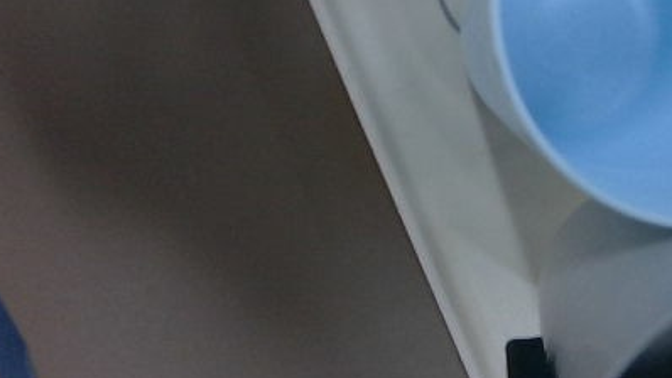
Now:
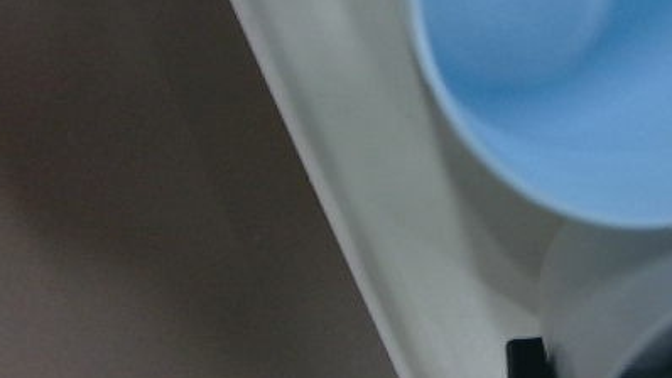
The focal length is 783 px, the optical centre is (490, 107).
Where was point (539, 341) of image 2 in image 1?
on the gripper
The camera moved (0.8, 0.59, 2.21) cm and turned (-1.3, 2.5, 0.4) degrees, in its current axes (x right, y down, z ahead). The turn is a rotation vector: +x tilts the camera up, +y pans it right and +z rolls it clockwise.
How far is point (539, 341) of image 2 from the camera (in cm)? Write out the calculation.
In image 1: it moves with the camera, so can't triangulate
Depth by eye ≈ 15.6 cm
